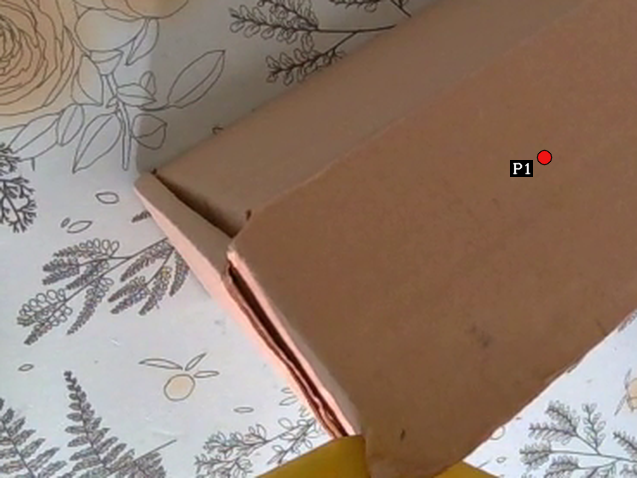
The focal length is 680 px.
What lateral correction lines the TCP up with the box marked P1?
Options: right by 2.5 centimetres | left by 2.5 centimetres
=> right by 2.5 centimetres
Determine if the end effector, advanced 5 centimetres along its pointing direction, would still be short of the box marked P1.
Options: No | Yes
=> No
